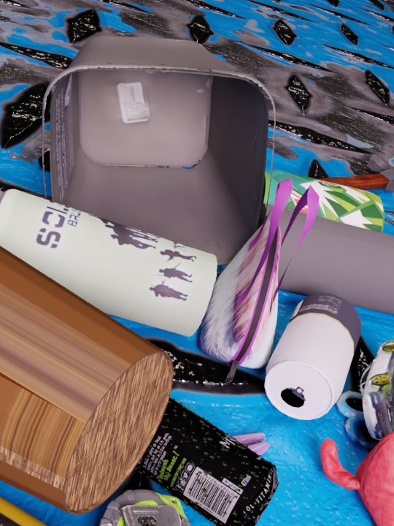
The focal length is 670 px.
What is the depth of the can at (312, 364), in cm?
57.6
